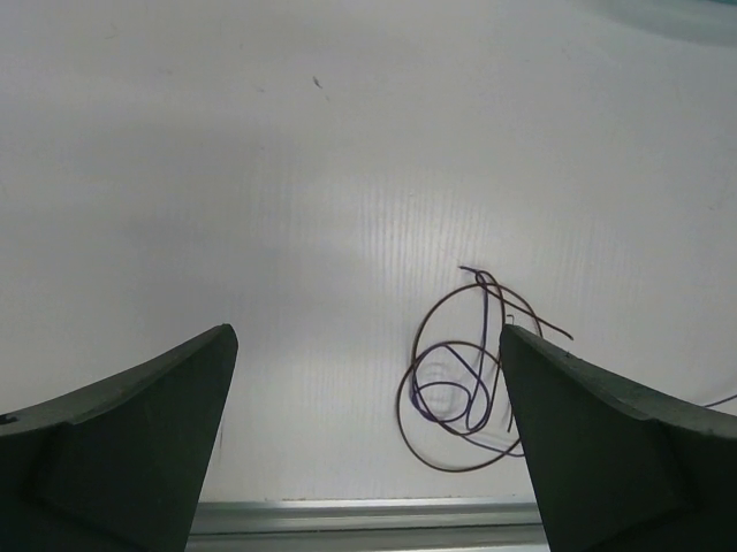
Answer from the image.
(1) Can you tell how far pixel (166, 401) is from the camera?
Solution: Maybe 0.102 m.
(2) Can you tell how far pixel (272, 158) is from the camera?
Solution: Maybe 0.271 m.
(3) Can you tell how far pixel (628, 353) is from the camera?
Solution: Maybe 0.325 m.
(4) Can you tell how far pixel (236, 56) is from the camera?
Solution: Maybe 0.260 m.
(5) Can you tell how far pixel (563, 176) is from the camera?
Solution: Maybe 0.296 m.
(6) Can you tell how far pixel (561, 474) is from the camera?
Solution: Maybe 0.102 m.
